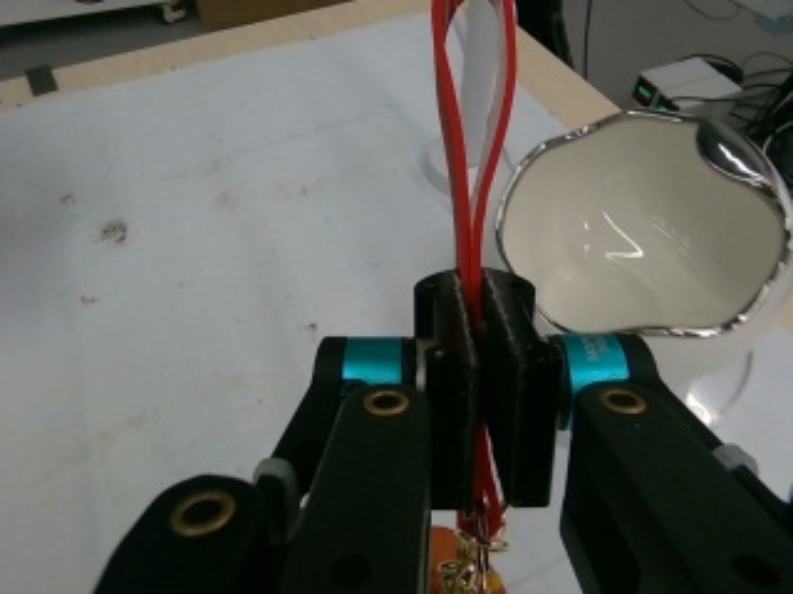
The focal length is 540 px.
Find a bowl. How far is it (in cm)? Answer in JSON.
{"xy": [633, 248], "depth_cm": 29.9}
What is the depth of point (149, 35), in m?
1.74
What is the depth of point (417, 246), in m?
0.35
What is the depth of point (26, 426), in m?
0.27
